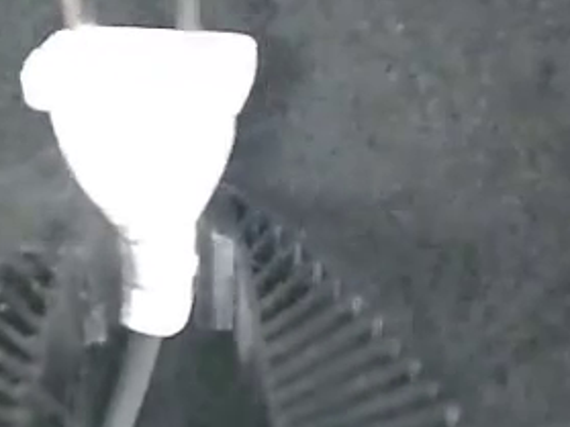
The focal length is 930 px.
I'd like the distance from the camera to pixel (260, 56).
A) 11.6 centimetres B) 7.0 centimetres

A)

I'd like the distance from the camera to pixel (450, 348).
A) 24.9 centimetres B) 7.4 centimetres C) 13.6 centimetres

C)

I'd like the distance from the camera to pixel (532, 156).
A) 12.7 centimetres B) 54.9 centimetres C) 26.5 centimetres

A)

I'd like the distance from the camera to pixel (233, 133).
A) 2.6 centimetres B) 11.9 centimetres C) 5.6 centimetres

B)

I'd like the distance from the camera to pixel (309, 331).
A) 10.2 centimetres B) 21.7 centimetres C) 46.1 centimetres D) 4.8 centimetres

A)

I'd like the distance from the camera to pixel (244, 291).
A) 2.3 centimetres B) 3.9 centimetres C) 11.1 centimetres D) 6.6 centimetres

C)

